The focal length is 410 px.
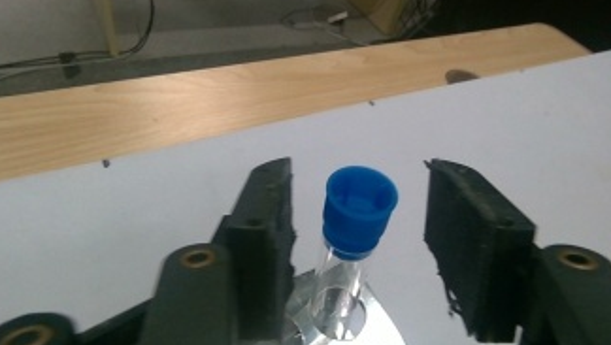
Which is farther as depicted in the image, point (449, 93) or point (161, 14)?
point (161, 14)

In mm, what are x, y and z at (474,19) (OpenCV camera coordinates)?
(558, -504, 1347)

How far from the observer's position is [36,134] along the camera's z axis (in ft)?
0.923

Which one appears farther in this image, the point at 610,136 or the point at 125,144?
the point at 610,136

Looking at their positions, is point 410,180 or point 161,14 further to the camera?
point 161,14

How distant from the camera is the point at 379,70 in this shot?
41.2 cm

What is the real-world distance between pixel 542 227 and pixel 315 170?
161 mm

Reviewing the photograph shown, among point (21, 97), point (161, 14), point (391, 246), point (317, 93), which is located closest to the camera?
point (391, 246)

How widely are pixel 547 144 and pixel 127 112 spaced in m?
0.341

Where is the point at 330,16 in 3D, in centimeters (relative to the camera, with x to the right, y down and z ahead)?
(11.8, -71.4, 188.9)

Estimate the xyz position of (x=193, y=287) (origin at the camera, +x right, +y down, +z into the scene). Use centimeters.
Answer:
(-1.8, 1.8, 6.5)

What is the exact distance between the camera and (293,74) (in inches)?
15.01

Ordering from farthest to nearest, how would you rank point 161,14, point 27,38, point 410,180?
point 161,14 → point 27,38 → point 410,180

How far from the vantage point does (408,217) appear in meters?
0.259

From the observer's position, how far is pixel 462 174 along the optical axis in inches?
3.73

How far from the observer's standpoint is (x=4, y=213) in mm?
214

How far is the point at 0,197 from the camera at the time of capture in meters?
0.221

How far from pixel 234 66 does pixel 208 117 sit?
0.074 meters

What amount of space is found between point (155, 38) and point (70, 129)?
1.376m

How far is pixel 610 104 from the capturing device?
40.7 cm

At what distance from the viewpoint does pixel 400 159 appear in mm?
297

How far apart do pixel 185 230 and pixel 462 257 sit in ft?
0.561

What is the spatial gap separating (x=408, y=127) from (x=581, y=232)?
0.144 m
